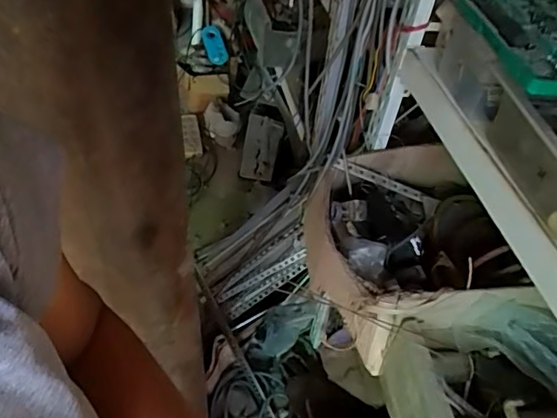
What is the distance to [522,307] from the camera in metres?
0.804

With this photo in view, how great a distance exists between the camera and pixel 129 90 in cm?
52.4

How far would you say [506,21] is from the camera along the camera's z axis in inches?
25.01

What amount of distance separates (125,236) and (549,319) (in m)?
0.635

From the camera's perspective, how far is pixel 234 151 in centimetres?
201.8

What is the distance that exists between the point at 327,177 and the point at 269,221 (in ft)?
1.676

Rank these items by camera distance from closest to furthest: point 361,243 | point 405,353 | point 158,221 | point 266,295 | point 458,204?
1. point 158,221
2. point 405,353
3. point 361,243
4. point 458,204
5. point 266,295

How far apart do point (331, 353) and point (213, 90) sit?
124.3cm

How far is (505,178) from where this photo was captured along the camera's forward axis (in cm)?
64.1

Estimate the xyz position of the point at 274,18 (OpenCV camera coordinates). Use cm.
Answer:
(-1.3, -60.7, 163.4)

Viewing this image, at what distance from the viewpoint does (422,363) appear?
0.738m

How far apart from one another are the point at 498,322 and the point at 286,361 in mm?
777

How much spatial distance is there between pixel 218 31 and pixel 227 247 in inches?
39.48

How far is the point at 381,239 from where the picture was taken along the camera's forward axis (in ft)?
2.805

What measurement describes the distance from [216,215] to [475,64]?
134.3cm

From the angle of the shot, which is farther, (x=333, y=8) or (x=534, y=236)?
(x=333, y=8)

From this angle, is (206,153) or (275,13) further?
(206,153)

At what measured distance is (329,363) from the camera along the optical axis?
1323 mm

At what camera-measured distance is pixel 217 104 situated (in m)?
2.139

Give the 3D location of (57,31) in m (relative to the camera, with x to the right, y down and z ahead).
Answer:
(-0.194, -0.156, 0.448)

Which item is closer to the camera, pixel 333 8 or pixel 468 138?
pixel 468 138

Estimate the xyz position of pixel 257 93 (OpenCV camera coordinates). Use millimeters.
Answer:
(-85, -467, 2068)

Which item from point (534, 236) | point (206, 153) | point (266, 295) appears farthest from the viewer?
point (206, 153)
